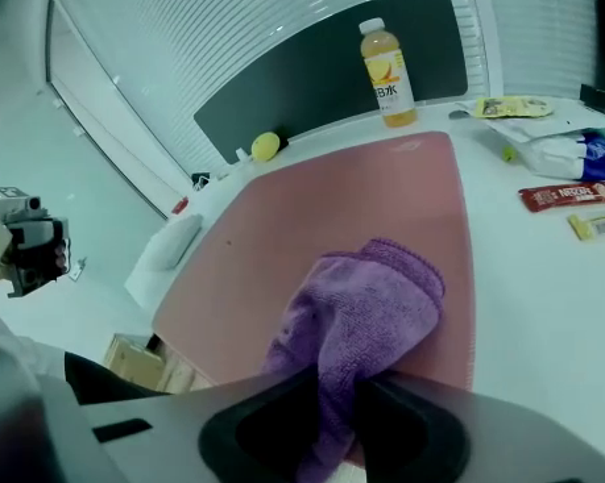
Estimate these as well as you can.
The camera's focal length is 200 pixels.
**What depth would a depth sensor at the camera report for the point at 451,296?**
Approximately 4.1 in

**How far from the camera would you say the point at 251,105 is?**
Approximately 21.8 in

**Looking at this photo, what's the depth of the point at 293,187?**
Approximately 13.5 in

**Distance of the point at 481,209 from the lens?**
Approximately 5.2 in

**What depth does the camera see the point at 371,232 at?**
Approximately 7.1 in

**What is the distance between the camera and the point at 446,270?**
Approximately 4.6 in

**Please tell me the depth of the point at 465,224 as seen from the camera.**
Approximately 5.2 in

